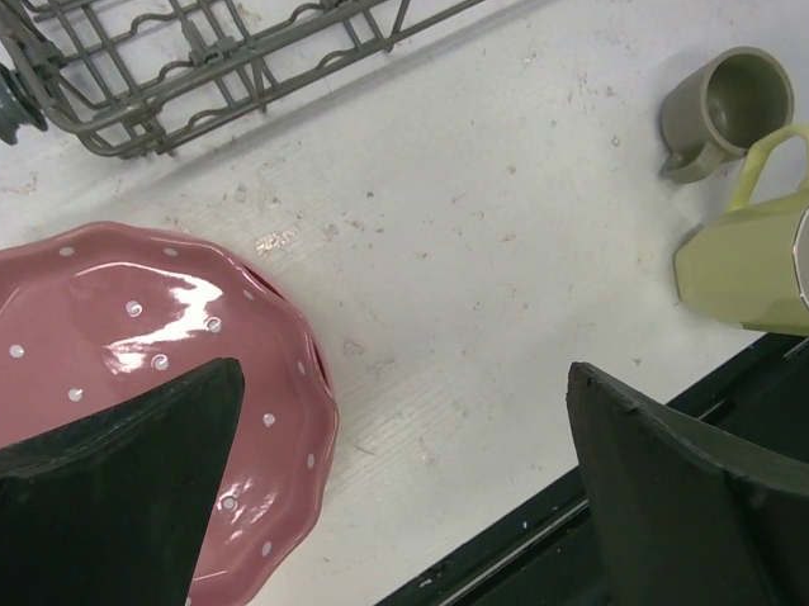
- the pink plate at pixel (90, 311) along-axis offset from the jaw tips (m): 0.081
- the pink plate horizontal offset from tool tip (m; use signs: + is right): -0.155
